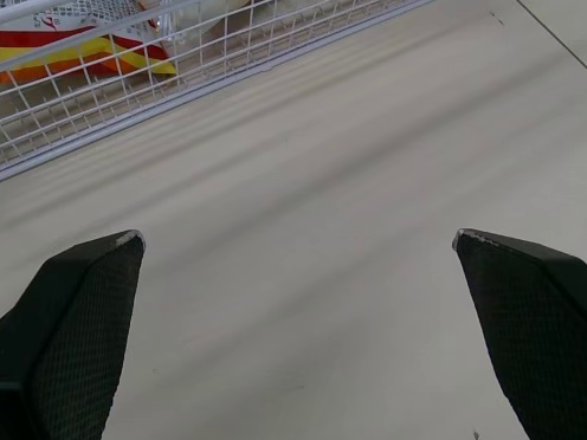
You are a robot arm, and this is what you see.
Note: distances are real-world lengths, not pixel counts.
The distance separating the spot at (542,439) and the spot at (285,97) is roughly 175 mm.
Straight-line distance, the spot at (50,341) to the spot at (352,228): 151 mm.
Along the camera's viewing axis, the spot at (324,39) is 241 mm out.
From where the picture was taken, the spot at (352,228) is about 198 mm away.
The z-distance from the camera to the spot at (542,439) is 77 mm.
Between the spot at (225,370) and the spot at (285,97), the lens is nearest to the spot at (225,370).
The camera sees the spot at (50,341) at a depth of 59 mm.
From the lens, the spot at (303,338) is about 174 mm away.
